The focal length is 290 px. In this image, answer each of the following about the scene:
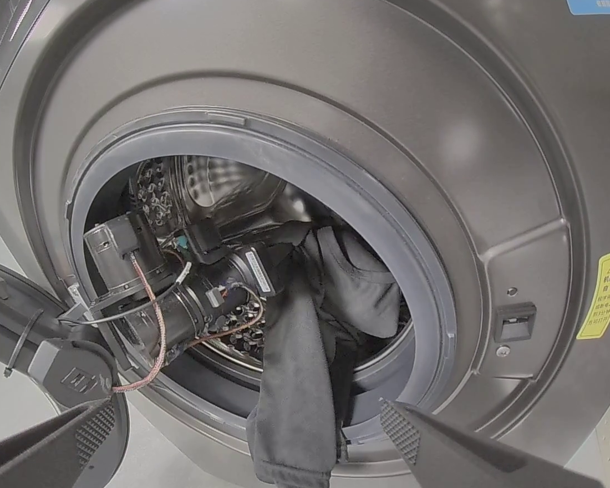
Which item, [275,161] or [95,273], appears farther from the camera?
[95,273]

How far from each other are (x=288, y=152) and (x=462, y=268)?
0.320ft

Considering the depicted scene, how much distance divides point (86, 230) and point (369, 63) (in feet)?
0.74

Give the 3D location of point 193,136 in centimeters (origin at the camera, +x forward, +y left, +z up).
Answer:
(12.7, 5.1, 5.2)

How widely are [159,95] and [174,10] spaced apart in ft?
0.14

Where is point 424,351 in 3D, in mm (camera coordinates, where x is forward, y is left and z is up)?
(163, -72, -62)

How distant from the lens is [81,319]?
0.842 ft

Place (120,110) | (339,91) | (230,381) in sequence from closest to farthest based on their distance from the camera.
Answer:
(339,91) < (120,110) < (230,381)

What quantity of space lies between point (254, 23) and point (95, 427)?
161 millimetres

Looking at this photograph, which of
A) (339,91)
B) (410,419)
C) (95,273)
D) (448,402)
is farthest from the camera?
(95,273)

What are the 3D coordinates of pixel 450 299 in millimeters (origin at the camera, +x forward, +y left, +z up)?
(140, -73, -27)

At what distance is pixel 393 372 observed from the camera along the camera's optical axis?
24.9 cm

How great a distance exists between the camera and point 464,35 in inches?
3.34

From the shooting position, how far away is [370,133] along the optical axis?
0.12 meters

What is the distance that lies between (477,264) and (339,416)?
196 millimetres

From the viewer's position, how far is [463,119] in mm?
103

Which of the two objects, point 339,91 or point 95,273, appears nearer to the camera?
point 339,91

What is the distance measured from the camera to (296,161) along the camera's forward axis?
0.408 feet

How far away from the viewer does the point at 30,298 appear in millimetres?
214

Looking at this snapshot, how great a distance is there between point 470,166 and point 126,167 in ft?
0.57

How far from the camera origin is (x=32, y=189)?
0.613 feet

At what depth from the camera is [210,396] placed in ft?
0.99

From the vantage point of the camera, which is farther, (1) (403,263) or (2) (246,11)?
(1) (403,263)
